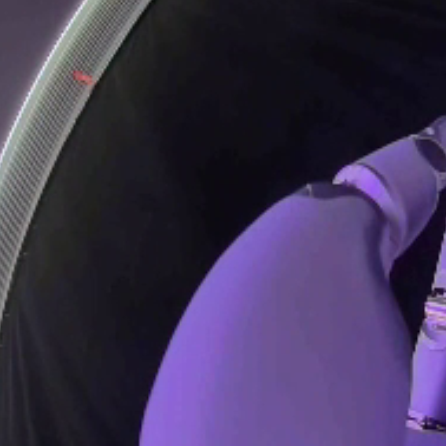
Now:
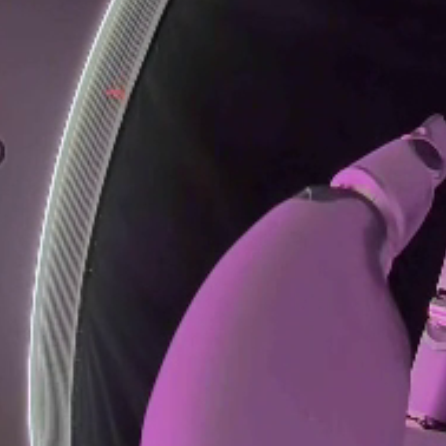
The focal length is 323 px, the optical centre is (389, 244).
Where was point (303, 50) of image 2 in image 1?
[274, 87]
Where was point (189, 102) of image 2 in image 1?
[155, 106]
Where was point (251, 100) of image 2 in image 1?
[217, 121]
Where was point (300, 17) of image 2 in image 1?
[277, 54]
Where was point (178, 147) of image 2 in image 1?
[137, 148]
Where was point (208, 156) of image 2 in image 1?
[166, 165]
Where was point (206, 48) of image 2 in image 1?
[181, 58]
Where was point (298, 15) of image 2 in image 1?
[275, 52]
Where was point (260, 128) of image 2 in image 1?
[222, 151]
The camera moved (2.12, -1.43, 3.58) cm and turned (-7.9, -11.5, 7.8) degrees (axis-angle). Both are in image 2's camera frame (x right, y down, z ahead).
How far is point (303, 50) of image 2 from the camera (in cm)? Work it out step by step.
Match in image 1: (274, 87)
Lens distortion: too large to triangulate
Depth ≈ 69.6 cm
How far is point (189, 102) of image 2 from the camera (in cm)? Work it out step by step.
Match in image 1: (155, 106)
Lens distortion: too large to triangulate
Depth ≈ 82.1 cm
